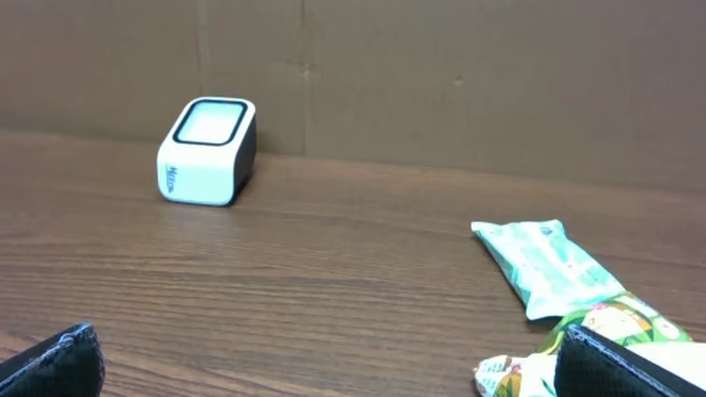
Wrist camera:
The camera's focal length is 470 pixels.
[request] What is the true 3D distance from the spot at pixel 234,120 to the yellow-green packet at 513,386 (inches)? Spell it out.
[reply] Sixteen inches.
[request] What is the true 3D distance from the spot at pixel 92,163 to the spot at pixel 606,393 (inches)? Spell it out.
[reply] Twenty-six inches.
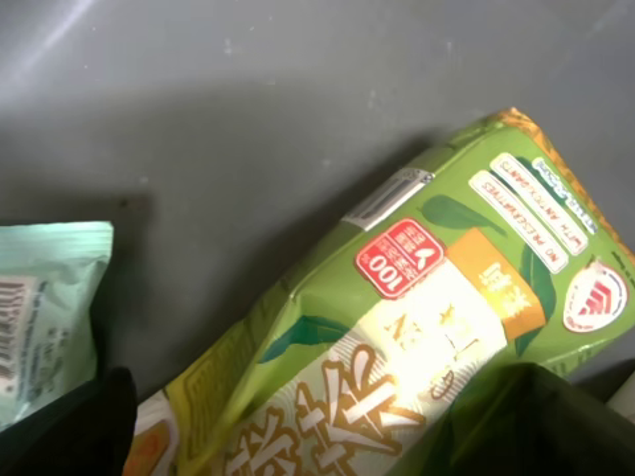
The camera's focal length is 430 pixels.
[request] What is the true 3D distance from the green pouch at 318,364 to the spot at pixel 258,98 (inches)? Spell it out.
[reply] Three inches.
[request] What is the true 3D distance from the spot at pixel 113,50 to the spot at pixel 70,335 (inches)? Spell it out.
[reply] Three inches.
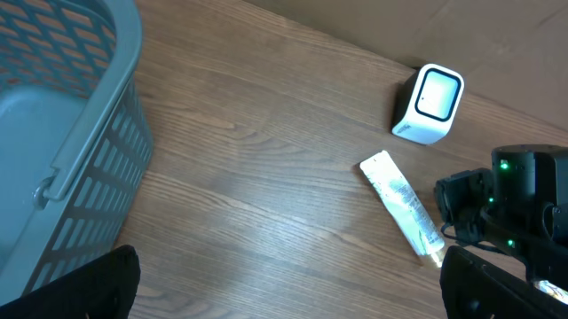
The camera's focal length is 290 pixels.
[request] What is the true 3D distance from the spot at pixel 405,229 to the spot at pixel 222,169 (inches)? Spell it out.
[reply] Thirteen inches.
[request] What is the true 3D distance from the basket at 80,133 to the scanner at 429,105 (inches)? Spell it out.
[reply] Twenty inches.
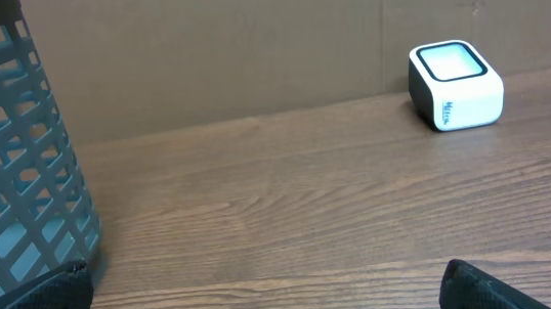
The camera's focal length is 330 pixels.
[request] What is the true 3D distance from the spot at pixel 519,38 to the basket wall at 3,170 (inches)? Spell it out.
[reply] Twenty-eight inches.
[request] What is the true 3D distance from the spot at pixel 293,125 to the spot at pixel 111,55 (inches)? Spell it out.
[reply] Fourteen inches.
